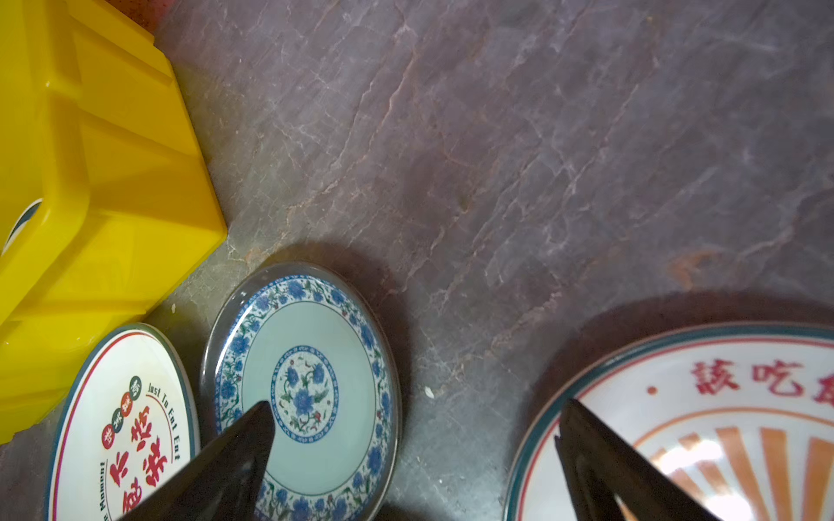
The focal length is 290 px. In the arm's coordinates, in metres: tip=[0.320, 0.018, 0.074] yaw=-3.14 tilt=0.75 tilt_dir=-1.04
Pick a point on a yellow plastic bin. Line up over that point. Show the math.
Yellow plastic bin: at (100, 156)
Spot straight below the gripper: (460, 376)
Error right in the image: about -0.182 m
Error up in the image: about 0.112 m
Image right, in the arm's axes = (cos(yaw), sin(yaw)) = (cos(-3.14), sin(-3.14)) = (-1.000, -0.002)
Image up, in the arm's axes = (-sin(yaw), cos(yaw)) = (0.002, -1.000)
Move = error right * image right + error up * image up = -0.182 * (-1.000, -0.002) + 0.112 * (0.002, -1.000) = (0.182, -0.112) m
Goal = tip + move = (0.320, 0.018) + (0.182, -0.112) = (0.502, -0.094) m
Distance to move = sqrt(0.182^2 + (-0.112)^2) = 0.214 m
Already lined up (within 0.02 m)? 0.214 >= 0.02, so no
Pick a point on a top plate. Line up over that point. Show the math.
Top plate: at (716, 398)
Spot straight below the gripper: (460, 376)
Error right in the image: about 0.098 m
Error up in the image: about 0.002 m
Image right, in the arm's axes = (cos(yaw), sin(yaw)) = (cos(-3.14), sin(-3.14)) = (-1.000, -0.002)
Image up, in the arm's axes = (-sin(yaw), cos(yaw)) = (0.002, -1.000)
Move = error right * image right + error up * image up = 0.098 * (-1.000, -0.002) + 0.002 * (0.002, -1.000) = (-0.098, -0.002) m
Goal = tip + move = (0.320, 0.018) + (-0.098, -0.002) = (0.222, 0.016) m
Distance to move = sqrt((-0.098)^2 + (-0.002)^2) = 0.098 m
Already lined up (within 0.02 m)? 0.098 >= 0.02, so no
